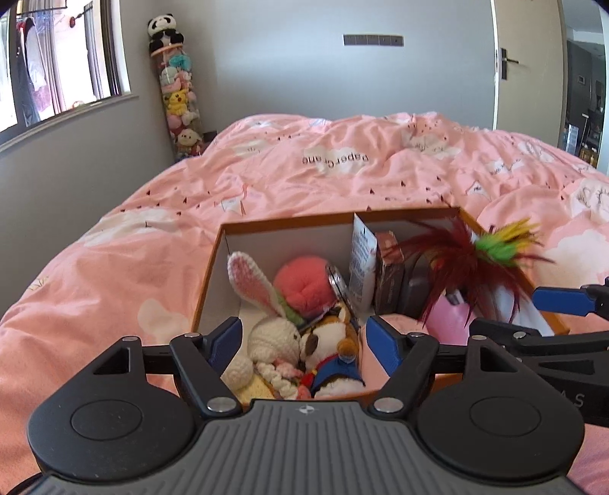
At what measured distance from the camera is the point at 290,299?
0.297 meters

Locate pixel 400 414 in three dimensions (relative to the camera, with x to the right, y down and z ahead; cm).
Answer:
(2.2, 3.8, 5.6)

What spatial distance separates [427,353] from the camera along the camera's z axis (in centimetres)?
8.4

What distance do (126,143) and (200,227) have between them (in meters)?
1.558

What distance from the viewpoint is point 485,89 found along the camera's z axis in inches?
60.60

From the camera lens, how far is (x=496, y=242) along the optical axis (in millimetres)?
237

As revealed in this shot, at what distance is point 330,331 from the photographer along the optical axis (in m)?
0.240

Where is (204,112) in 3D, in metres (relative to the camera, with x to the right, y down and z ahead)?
(-0.819, -1.148, 1.993)

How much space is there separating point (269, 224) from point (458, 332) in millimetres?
222

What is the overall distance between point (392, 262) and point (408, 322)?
0.065m

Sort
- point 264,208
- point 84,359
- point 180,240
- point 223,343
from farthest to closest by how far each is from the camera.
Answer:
point 264,208 > point 180,240 > point 84,359 > point 223,343

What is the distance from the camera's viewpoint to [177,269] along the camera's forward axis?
1.200 feet

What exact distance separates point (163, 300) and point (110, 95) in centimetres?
197.2

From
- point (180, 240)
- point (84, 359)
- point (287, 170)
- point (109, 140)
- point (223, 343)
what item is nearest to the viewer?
point (223, 343)

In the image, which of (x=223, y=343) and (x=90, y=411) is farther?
(x=223, y=343)

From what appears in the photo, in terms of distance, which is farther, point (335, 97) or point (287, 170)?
point (335, 97)

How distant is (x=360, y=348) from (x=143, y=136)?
2.044 meters

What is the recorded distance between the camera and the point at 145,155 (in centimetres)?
169.6

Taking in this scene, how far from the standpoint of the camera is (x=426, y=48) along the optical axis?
149.8 cm

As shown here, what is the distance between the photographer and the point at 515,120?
1.578 m

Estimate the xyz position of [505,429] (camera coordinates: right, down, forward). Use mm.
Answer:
(45, 39, 42)

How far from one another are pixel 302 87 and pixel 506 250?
2032mm

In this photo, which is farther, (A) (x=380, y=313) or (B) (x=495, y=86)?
(B) (x=495, y=86)
